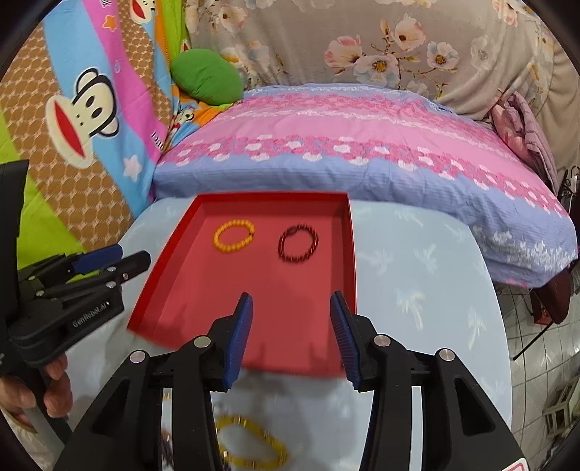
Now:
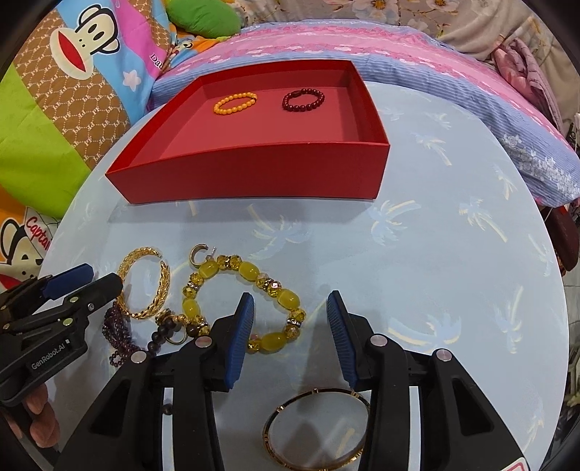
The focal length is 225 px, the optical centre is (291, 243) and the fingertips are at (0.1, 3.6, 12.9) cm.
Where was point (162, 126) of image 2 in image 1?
[167, 265]
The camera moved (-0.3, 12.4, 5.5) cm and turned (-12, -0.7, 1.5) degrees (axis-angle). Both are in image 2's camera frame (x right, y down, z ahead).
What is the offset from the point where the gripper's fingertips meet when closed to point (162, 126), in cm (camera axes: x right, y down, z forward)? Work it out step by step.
Match in image 1: (167, 265)
Lens distortion: too large to triangulate
Depth by eye ≈ 22.1 cm
Right of the camera ≈ -16.3 cm
Down from the camera ≈ -14.8 cm
From the fingertips = (right, down, depth) − fingertips = (-16.3, -14.8, 22.1) − (0.1, 3.6, 12.9) = (-16.4, -18.4, 9.2) cm
Between the fingers? no
